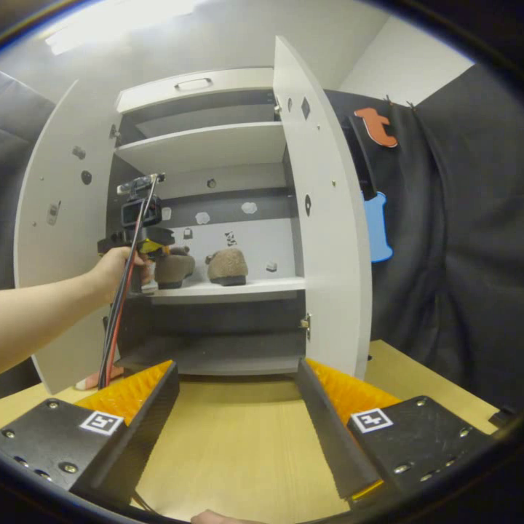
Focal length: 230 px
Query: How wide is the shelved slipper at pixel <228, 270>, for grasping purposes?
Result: 9.0 centimeters
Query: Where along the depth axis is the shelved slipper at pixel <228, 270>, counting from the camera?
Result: 48.9 centimeters
